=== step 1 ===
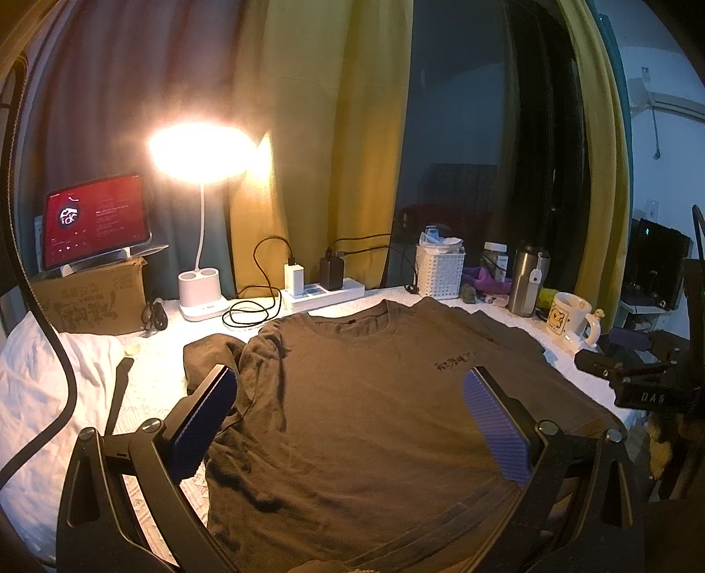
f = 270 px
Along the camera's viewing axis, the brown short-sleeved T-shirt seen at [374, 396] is 325 millimeters out.
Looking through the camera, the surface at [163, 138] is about 343 millimeters away.
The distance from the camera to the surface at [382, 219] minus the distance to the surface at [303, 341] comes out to 150 millimeters.
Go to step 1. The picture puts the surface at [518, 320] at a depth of 529 millimeters.
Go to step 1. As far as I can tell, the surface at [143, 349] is 345 millimeters from the camera.
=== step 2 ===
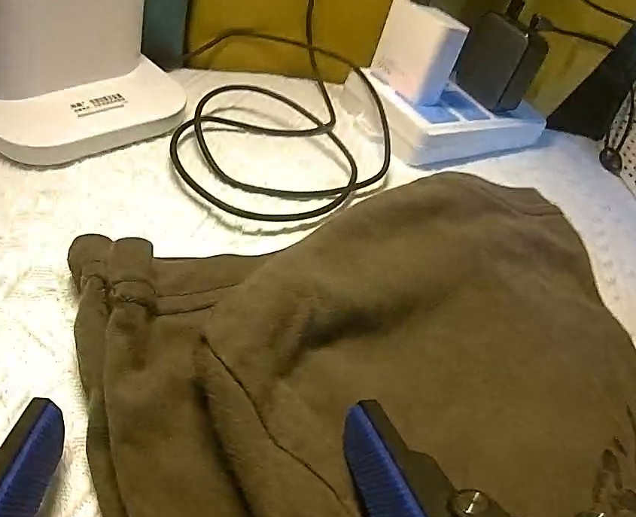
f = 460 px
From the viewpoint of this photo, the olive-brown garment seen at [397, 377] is 143 millimeters away.
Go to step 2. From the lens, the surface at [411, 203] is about 190 millimeters away.
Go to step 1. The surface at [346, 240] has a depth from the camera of 609 millimeters.
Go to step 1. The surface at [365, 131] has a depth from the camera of 483 millimeters.
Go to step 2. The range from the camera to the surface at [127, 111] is 200 millimeters.
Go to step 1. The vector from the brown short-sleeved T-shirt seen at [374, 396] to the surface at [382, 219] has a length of 391 millimeters.
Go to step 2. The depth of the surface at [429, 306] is 169 millimeters.
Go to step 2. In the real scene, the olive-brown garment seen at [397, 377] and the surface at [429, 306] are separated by 36 millimeters, point to point.
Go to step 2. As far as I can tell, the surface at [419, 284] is 170 millimeters from the camera.
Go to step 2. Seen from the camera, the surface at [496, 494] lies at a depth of 128 millimeters.
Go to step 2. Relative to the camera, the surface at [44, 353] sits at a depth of 123 millimeters.
